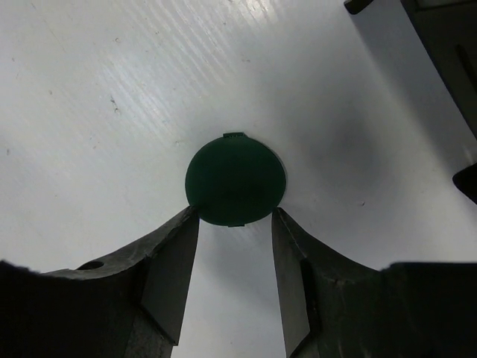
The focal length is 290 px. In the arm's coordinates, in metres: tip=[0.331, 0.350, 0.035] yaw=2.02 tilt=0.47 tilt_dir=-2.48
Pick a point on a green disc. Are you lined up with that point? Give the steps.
Green disc: at (235, 178)
Spot straight below the gripper: (236, 203)
Error right in the image: about 0.000 m
Error up in the image: about 0.014 m
Image right, in the arm's axes = (cos(yaw), sin(yaw)) = (cos(2.02), sin(2.02)) = (-0.434, 0.901)
Image up, in the arm's axes = (-sin(yaw), cos(yaw)) = (-0.901, -0.434)
Move = error right * image right + error up * image up = 0.000 * (-0.434, 0.901) + 0.014 * (-0.901, -0.434) = (-0.013, -0.006) m
Target = tip + move = (0.331, 0.350) + (-0.013, -0.006) = (0.318, 0.344) m
Length of the move = sqrt((-0.013)^2 + (-0.006)^2) = 0.014 m
Lined up (within 0.02 m)? 0.014 < 0.02, so yes
